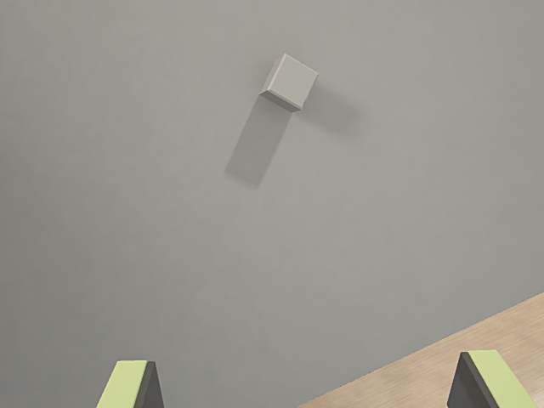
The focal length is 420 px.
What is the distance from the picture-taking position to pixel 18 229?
300 mm

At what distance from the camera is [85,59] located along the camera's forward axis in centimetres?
29.6

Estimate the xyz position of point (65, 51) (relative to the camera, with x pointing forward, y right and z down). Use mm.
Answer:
(292, -144, -106)

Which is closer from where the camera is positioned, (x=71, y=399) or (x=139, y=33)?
(x=139, y=33)

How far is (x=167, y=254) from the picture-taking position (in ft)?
1.078

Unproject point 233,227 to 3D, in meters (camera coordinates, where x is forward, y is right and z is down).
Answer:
(0.338, -0.031, 0.019)

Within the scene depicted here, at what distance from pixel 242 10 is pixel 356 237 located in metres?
0.206

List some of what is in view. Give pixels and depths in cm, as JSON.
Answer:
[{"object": "block", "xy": [289, 83], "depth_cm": 30.3}]

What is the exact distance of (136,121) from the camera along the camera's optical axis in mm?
310

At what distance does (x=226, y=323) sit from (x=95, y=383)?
0.364ft

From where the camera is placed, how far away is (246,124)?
0.330m

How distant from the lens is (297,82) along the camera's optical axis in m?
0.305

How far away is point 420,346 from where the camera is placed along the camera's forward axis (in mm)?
398

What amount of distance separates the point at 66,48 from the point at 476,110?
0.339m

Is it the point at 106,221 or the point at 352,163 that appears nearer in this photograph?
the point at 106,221

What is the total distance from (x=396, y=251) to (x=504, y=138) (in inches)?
5.79

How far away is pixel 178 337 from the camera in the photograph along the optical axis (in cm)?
34.0
